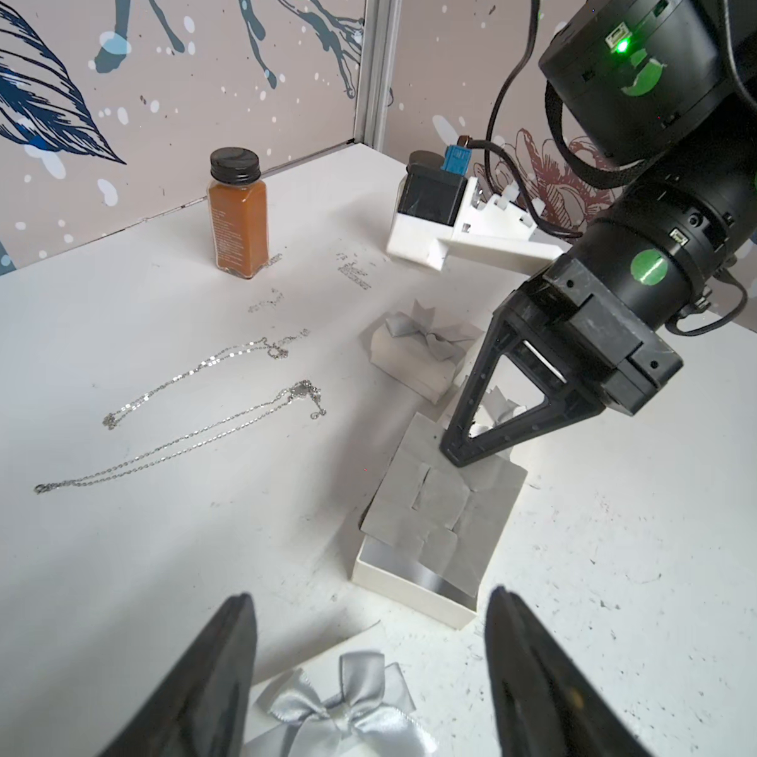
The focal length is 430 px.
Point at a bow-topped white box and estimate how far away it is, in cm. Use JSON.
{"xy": [342, 714], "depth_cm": 18.3}
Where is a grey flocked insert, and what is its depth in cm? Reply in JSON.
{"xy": [443, 518], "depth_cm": 22.4}
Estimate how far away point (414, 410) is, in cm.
35.6
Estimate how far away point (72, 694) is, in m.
0.21
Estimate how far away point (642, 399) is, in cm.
17.5
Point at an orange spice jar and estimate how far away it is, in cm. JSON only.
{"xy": [238, 212], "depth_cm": 38.6}
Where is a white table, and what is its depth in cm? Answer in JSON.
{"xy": [686, 591], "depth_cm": 28.7}
